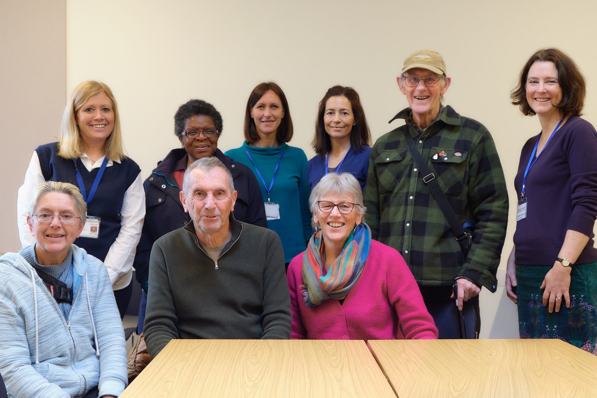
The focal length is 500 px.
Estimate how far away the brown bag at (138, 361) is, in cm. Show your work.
Edge pixels: (143, 332), (129, 384)
True span ≈ 22.6 cm
Span in the image = √((143 − 129)² + (384 − 332)²) = 54 px
Distance from the camera = focal length × true span ÷ span in the image = 500 × 22.6 ÷ 54 = 209.3 cm
